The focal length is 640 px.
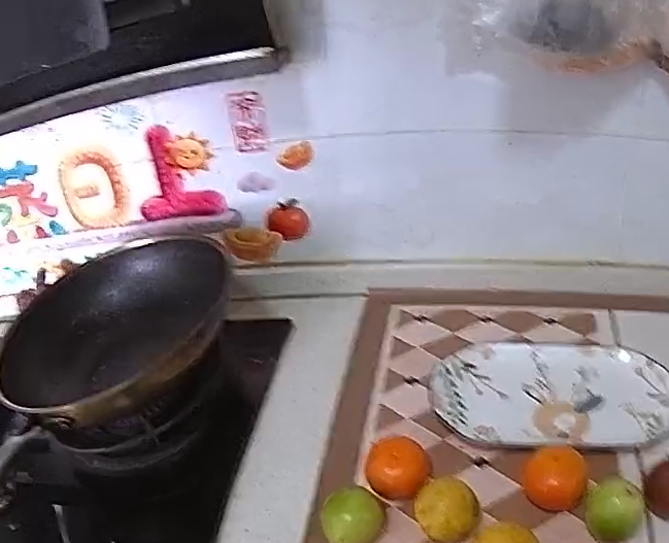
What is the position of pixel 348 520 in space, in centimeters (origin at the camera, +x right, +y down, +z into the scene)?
(0.9, 21.9, 53.0)

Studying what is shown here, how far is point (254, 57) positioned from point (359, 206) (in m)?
0.27

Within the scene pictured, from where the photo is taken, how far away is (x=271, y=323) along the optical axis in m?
0.87

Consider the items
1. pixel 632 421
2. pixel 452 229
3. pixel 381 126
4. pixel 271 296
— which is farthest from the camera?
pixel 271 296

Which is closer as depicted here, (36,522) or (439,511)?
(439,511)

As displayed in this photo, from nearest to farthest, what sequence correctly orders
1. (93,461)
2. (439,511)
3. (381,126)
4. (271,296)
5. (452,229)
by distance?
(439,511)
(93,461)
(381,126)
(452,229)
(271,296)

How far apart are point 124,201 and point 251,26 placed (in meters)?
0.37

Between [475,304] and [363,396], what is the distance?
21.7cm

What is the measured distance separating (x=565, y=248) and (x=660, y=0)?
1.206 feet

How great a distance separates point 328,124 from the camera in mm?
779

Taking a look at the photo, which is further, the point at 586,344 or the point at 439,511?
the point at 586,344

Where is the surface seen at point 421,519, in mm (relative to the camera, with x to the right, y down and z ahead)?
(75, 220, 528)

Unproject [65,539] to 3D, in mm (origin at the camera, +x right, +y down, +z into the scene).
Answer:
(-309, 269, 609)

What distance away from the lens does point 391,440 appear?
593mm

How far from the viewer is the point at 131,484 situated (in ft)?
2.16

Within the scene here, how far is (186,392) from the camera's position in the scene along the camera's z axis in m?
0.67

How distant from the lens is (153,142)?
0.83 meters

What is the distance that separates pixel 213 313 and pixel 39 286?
471 mm

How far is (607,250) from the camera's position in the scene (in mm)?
793

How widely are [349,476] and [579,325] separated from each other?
365 millimetres

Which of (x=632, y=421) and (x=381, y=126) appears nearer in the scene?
(x=632, y=421)

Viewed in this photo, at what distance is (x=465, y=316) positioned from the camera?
813mm

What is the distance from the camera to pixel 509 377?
693 mm
